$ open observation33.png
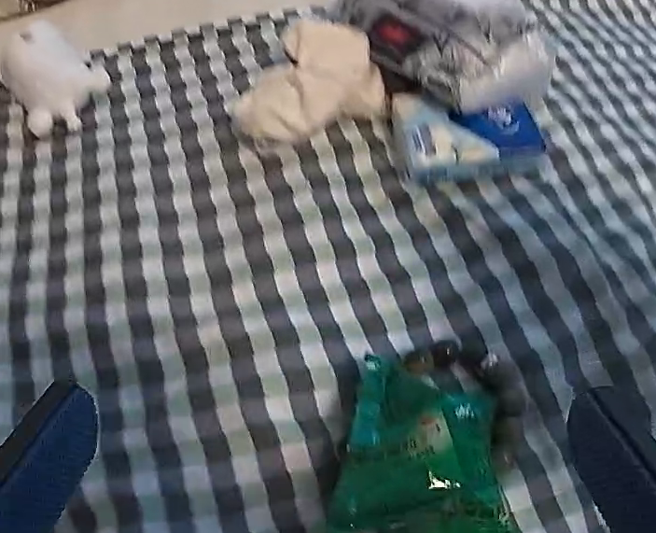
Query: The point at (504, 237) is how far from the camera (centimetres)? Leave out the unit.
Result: 26.0
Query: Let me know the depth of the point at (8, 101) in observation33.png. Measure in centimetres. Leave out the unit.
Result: 31.5
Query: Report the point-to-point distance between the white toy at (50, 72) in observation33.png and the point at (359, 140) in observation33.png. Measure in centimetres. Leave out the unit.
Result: 18.3
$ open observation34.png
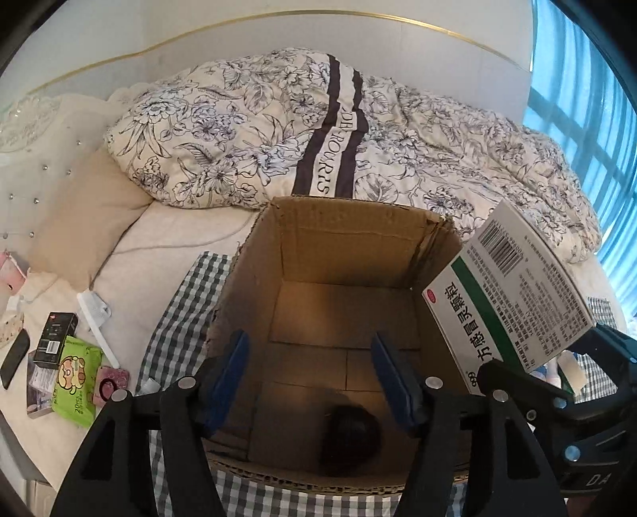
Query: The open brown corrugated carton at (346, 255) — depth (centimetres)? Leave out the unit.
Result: 31.8
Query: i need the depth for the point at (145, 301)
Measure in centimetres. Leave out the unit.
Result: 35.2
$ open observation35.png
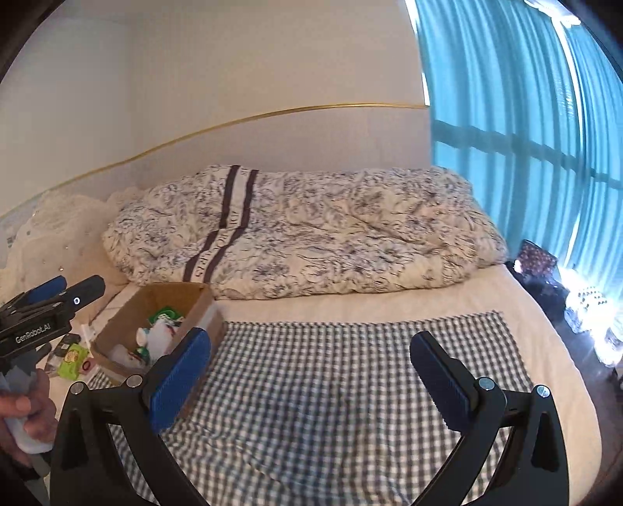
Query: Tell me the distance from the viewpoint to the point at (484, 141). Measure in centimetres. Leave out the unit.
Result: 106.0
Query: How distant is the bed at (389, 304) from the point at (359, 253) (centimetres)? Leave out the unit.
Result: 17.2
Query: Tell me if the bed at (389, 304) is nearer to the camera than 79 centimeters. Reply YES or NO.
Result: YES.
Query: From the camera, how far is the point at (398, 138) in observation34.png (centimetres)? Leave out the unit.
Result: 60.4
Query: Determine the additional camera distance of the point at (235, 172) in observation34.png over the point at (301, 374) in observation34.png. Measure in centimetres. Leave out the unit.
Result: 17.3
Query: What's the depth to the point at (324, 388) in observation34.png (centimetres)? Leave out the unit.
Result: 26.9
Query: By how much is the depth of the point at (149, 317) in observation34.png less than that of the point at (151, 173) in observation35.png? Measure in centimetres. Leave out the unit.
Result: 106.7
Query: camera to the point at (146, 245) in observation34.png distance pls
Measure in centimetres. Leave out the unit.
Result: 44.7
